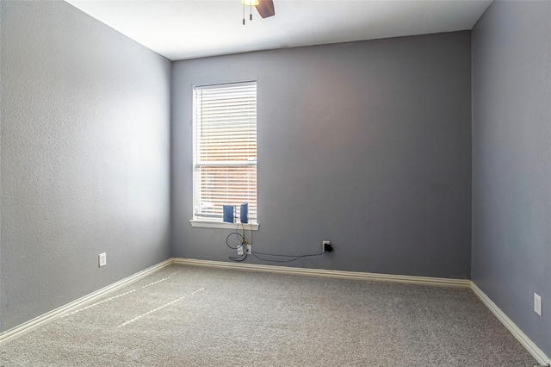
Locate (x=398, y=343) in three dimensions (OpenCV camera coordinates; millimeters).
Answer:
(818, 1064, 2049)

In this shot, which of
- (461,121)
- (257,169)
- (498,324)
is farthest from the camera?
(257,169)

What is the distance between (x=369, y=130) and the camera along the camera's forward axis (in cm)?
328

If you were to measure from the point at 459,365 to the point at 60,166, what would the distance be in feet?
10.3

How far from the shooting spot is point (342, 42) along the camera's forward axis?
335 centimetres

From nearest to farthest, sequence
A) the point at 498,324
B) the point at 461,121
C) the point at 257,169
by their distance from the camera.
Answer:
the point at 498,324 → the point at 461,121 → the point at 257,169

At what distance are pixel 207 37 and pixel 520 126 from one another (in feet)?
9.46

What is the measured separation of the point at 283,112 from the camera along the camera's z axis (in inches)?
139

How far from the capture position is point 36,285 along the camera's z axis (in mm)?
2309

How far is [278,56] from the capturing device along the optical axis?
11.6 ft

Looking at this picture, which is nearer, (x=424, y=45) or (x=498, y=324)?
(x=498, y=324)

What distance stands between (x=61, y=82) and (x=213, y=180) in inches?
71.7

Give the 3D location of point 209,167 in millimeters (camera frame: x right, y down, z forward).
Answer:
(-824, -199, 3844)

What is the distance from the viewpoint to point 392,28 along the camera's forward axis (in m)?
3.03

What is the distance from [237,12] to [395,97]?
5.85 ft

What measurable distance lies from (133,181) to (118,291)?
112 cm

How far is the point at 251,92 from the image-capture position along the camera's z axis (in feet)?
12.0

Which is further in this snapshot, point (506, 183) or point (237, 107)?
point (237, 107)

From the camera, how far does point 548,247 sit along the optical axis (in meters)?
1.79

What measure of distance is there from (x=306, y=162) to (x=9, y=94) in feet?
8.48

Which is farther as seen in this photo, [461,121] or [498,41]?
[461,121]

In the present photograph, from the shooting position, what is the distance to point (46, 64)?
7.77ft

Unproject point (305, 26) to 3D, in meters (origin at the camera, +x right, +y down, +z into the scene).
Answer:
(0.29, -1.53, 2.99)
